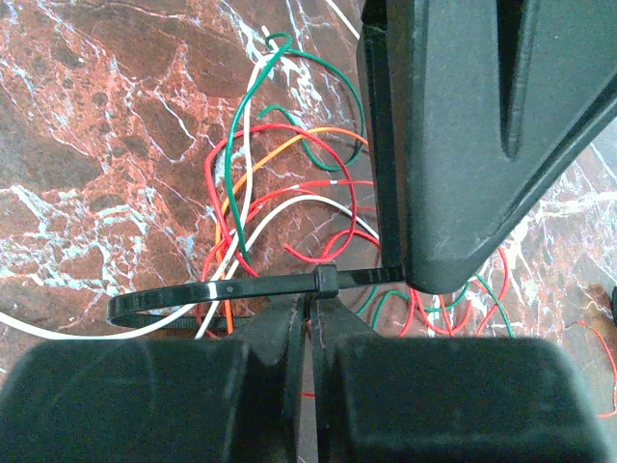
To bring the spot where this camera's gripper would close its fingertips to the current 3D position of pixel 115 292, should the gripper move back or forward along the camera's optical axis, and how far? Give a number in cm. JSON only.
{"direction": "back", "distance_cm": 2.3}

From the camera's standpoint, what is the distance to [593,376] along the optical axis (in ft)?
0.992

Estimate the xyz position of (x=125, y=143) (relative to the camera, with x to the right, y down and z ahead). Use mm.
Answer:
(-68, -33, 138)

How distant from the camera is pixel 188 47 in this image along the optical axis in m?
0.160

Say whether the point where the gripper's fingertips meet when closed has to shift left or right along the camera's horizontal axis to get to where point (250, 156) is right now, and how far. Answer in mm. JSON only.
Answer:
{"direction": "left", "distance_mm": 20}

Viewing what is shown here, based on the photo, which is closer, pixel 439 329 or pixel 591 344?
pixel 439 329

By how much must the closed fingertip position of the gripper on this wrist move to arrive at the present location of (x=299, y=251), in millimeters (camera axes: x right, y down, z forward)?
(0, -10, 21)

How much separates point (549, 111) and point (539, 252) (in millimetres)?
254

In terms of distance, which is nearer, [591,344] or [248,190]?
[248,190]

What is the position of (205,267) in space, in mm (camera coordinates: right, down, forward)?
(-40, 13, 143)

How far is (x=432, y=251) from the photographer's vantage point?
0.289 ft

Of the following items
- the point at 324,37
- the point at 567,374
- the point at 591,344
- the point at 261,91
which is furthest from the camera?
the point at 591,344

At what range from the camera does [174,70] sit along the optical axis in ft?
0.505

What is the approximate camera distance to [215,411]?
0.099 ft

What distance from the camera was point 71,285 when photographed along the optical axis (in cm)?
11.9

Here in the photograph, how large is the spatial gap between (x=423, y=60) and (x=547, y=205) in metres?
0.302

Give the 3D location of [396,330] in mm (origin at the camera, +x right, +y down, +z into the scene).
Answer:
(44, 49, 193)

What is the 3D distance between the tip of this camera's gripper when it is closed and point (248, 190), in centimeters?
4.1

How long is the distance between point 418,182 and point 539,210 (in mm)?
277

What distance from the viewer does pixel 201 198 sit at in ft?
0.491

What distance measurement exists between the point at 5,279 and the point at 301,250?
0.105m

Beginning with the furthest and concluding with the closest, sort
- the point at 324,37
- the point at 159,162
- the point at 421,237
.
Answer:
1. the point at 324,37
2. the point at 159,162
3. the point at 421,237

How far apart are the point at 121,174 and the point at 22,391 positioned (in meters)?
0.117

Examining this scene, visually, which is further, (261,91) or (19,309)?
(261,91)

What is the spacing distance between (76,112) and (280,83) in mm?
90

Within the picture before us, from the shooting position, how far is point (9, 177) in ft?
0.380

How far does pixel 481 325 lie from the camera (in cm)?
23.3
